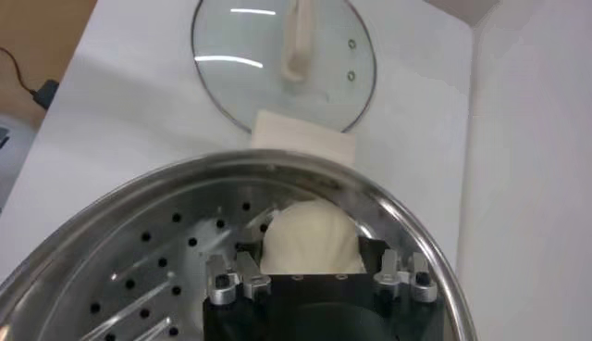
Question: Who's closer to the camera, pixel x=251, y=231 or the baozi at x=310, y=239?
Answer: the baozi at x=310, y=239

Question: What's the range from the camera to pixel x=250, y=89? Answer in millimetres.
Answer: 429 mm

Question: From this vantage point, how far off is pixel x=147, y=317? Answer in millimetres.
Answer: 218 mm

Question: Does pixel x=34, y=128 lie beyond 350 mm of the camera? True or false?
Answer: true

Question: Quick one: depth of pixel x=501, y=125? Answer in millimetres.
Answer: 491 mm

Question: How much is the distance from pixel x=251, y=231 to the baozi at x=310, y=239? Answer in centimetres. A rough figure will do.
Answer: 7 cm

